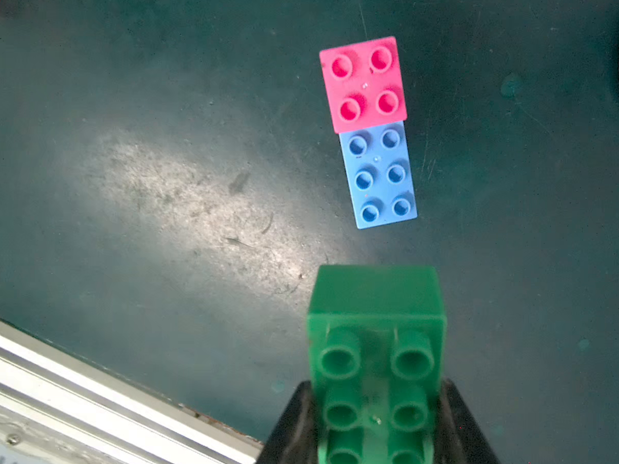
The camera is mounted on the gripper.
Distance from the fingertips to the pink brick near [360, 67]: 12 cm.
To face the green brick near [377, 322] head-on, the hand should translate 0 cm to the right and 3 cm up.
